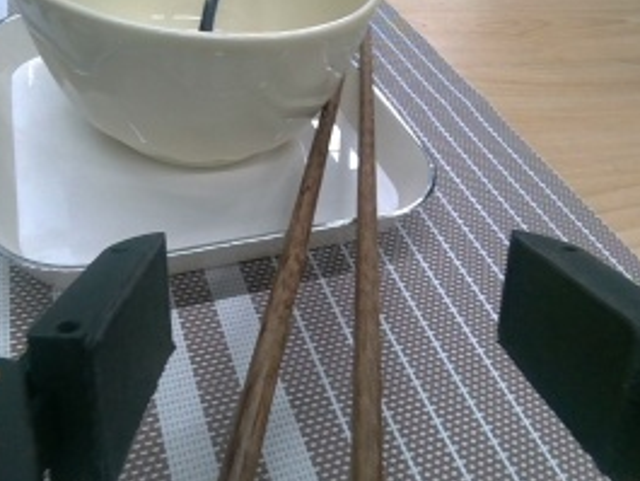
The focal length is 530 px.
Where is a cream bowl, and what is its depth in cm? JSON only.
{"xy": [201, 97], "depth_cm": 15.0}
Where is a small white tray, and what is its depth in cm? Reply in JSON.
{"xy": [73, 194], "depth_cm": 17.8}
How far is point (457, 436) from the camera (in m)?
0.14
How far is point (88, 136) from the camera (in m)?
0.20
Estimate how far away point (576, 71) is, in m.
0.31
